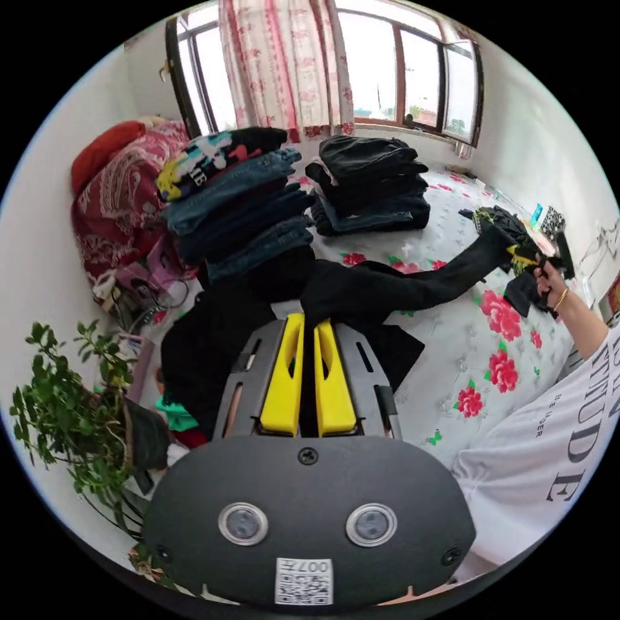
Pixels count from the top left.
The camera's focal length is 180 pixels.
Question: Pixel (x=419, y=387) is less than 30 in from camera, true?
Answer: Yes

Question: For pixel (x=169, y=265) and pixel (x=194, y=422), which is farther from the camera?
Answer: pixel (x=169, y=265)

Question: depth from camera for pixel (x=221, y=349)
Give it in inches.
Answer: 15.7

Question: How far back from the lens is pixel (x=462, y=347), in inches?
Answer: 17.9

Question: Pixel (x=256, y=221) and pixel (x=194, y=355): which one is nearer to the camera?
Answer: pixel (x=194, y=355)

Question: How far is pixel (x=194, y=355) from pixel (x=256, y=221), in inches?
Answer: 16.1

